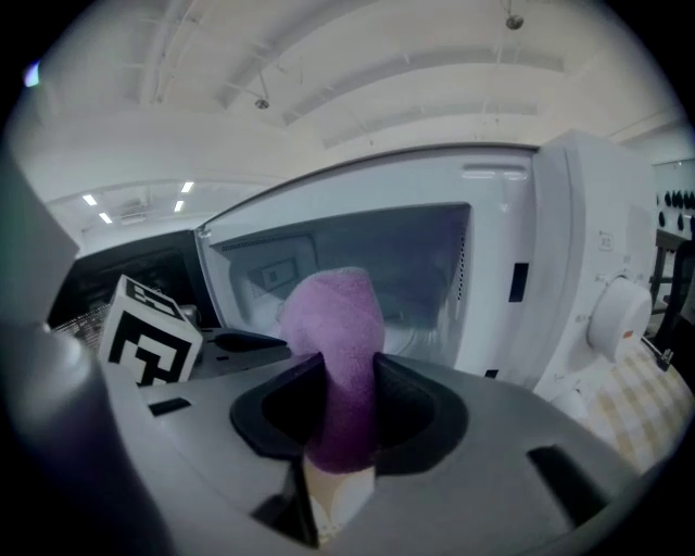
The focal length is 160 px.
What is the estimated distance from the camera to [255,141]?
252.8 centimetres

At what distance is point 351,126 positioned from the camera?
129.63 inches

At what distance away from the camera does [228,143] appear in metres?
2.10

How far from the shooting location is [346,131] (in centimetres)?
349.1

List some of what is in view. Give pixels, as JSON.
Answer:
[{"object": "purple cloth", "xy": [338, 348]}]

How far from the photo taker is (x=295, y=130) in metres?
3.19

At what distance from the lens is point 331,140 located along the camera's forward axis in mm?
3772

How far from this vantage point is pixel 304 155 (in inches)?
144.38
